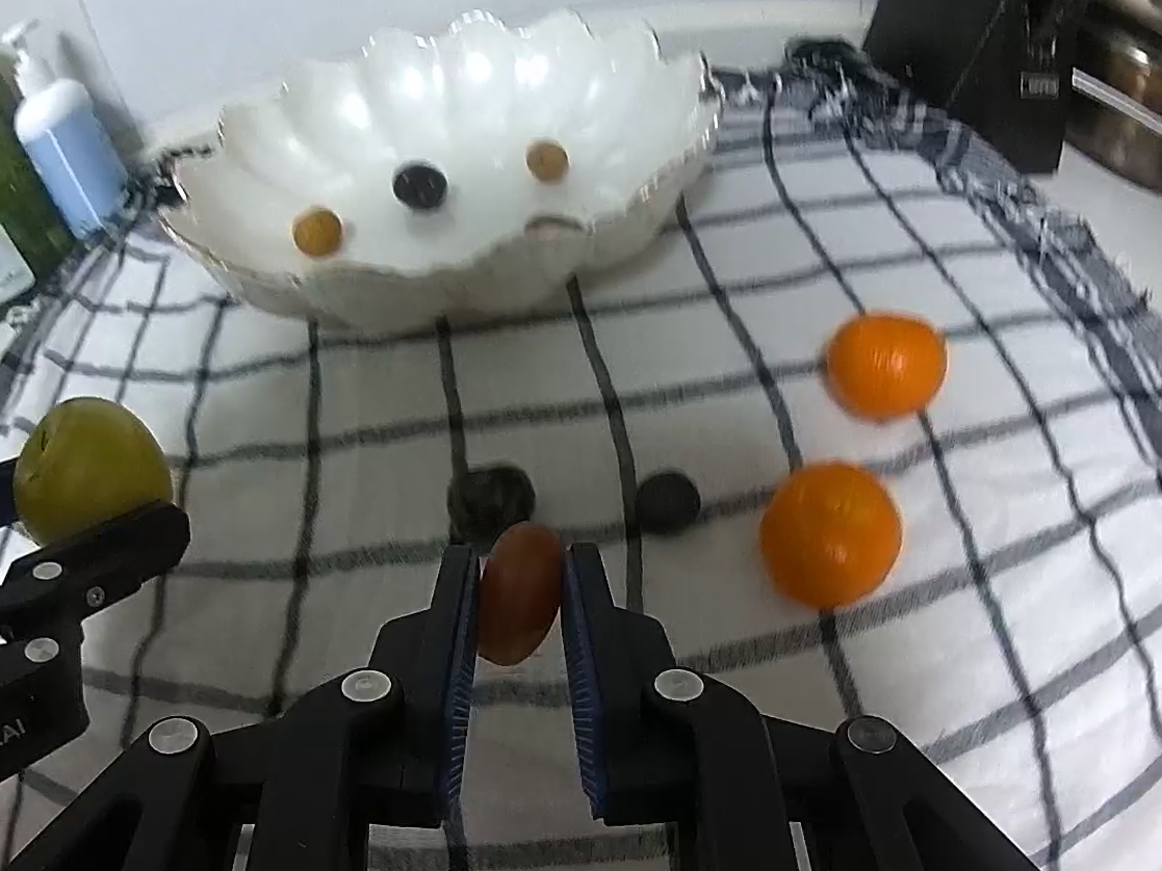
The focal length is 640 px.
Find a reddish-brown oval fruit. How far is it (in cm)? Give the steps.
Position in the image: (523, 564)
Edges: (516, 664), (523, 522)
Apparent span = sqrt((523 - 516)**2 + (664 - 522)**2) = 142 px
True span ~ 2.9 cm
Depth = focal length * true span / apparent span = 640 * 2.9 / 142 = 13.1 cm
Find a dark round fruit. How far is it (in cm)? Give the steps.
Position in the image: (668, 503)
Edges: (636, 503), (701, 503)
Apparent span = 701 - 636 = 65 px
True span ~ 2.1 cm
Depth = focal length * true span / apparent span = 640 * 2.1 / 65 = 20.7 cm
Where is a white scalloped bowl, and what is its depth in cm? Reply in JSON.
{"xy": [466, 100], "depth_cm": 38.8}
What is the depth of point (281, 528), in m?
0.225
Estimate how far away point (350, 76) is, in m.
0.378
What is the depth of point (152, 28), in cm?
34.9
